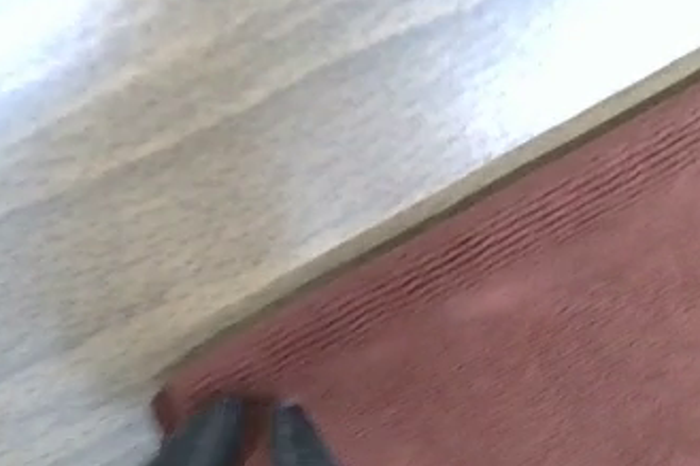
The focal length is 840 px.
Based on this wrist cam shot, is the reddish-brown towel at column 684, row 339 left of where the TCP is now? no
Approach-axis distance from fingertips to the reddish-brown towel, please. 0.9 inches
